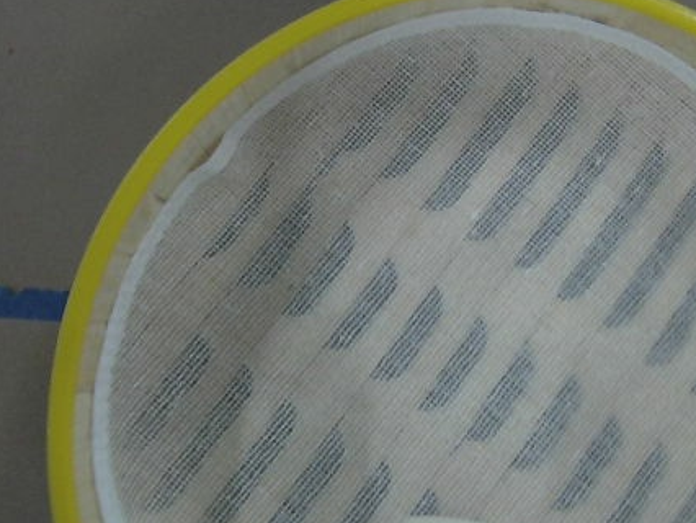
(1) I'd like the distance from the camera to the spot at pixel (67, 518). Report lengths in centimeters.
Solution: 18.2cm
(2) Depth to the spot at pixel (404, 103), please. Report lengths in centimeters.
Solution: 21.9cm
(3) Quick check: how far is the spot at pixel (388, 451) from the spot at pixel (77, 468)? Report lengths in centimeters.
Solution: 8.0cm
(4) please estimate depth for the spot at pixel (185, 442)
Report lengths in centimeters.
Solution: 20.9cm
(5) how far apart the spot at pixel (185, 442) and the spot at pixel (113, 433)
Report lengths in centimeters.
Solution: 1.9cm
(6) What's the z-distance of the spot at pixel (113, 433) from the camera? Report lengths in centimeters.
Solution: 20.0cm
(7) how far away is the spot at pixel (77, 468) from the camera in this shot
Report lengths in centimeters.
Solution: 18.6cm
